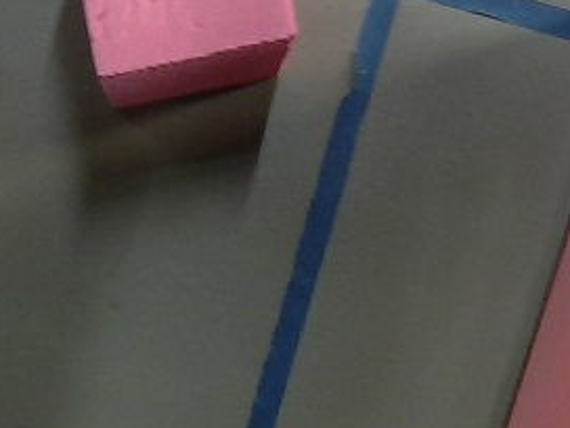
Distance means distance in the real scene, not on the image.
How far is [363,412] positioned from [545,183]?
0.340 feet

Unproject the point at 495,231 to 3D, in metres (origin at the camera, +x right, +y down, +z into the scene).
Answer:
(0.074, 0.007, 0.352)

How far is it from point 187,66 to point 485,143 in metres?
0.12

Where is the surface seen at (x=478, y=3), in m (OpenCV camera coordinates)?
(0.067, -0.073, 0.356)

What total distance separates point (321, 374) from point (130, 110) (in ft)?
0.38

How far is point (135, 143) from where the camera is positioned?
1.125 feet

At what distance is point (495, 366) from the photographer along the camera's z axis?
0.35m

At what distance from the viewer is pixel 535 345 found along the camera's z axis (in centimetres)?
35.0

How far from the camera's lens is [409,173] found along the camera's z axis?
0.35 metres

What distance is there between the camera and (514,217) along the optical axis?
0.35 m

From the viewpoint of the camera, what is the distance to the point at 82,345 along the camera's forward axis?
1.106ft

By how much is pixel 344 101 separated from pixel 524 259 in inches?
3.34

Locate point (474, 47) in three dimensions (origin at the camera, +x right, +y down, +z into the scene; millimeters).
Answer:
(66, -58, 355)

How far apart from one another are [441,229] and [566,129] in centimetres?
5.7

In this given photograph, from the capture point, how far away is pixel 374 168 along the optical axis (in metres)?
0.35

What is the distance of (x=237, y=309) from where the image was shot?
34.3 centimetres

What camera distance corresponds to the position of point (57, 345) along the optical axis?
0.34 metres
